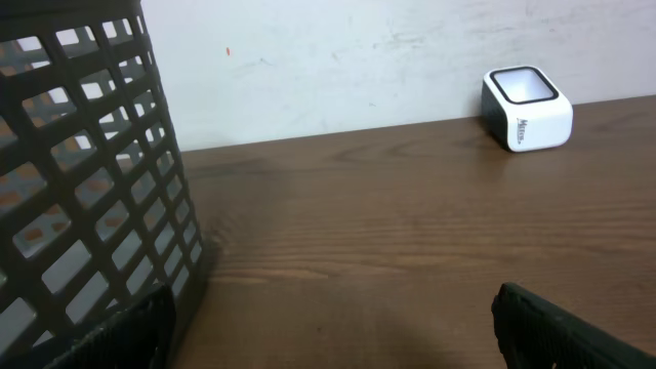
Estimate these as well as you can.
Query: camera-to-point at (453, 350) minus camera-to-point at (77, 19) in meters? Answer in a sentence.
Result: With the point at (77, 19) set to zero depth, the point at (453, 350) sits at 0.073 meters.
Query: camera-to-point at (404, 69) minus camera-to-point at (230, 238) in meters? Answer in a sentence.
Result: With the point at (230, 238) set to zero depth, the point at (404, 69) sits at 0.153 meters.
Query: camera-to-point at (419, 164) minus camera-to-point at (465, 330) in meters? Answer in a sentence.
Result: With the point at (465, 330) set to zero depth, the point at (419, 164) sits at 0.221 meters.
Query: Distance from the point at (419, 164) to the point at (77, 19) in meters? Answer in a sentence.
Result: The straight-line distance between the point at (77, 19) and the point at (419, 164) is 0.402 meters.
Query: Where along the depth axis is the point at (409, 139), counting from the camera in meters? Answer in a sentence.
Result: The point at (409, 139) is at a depth of 0.541 meters.
